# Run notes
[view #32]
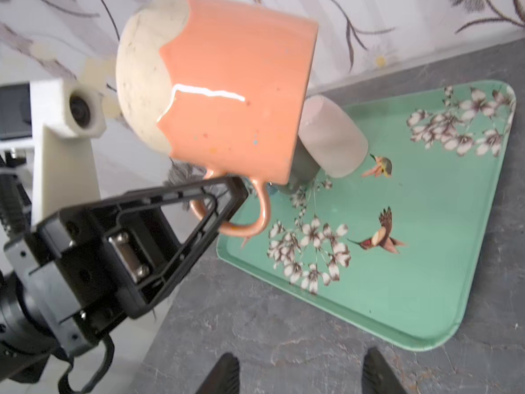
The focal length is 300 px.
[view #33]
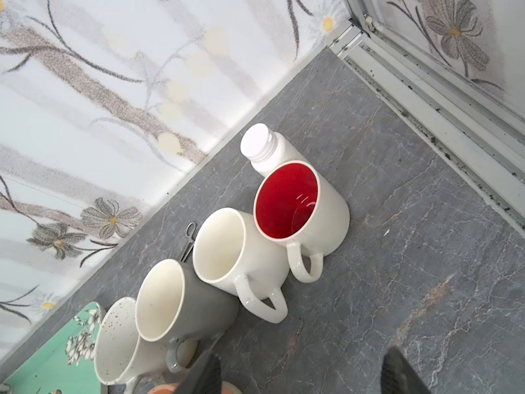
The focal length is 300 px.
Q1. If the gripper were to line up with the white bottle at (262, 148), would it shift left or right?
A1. left

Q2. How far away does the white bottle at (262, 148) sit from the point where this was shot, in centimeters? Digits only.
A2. 32.6

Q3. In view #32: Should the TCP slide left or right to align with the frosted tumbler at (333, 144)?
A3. right

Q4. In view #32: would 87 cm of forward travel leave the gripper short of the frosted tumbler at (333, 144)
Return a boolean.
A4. false

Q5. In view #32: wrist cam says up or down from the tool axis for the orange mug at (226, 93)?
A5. up

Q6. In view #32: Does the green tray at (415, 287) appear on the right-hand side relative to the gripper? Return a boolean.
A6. true

